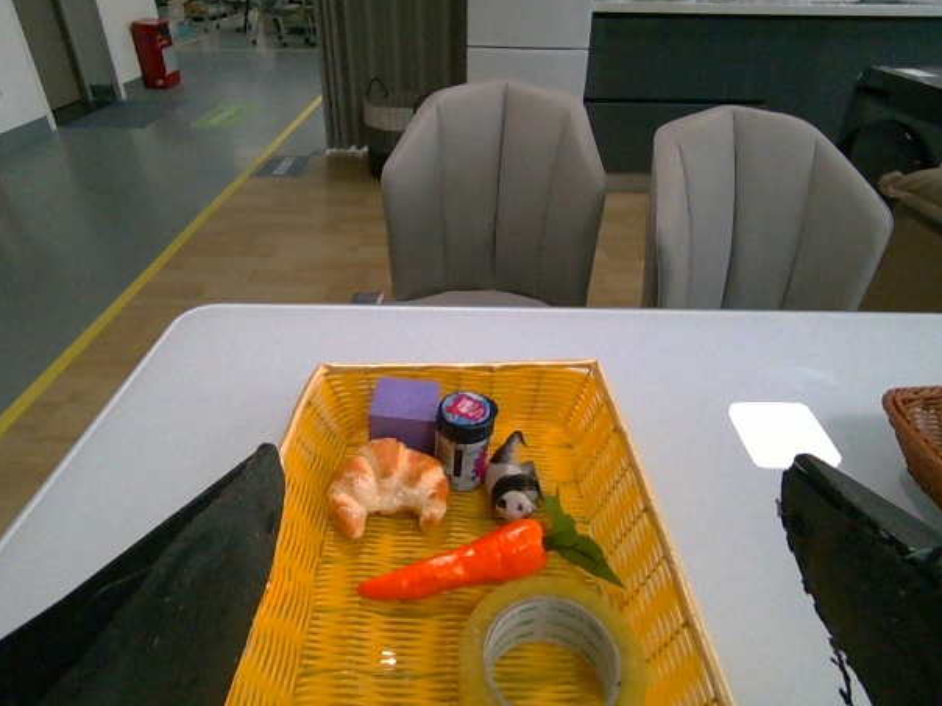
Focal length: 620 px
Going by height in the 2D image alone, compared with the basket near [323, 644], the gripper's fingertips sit higher.
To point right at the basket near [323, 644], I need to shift 10.6 cm to the left and 31.1 cm down.
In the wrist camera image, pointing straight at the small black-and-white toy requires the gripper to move down.
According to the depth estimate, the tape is 39.9 cm from the camera.
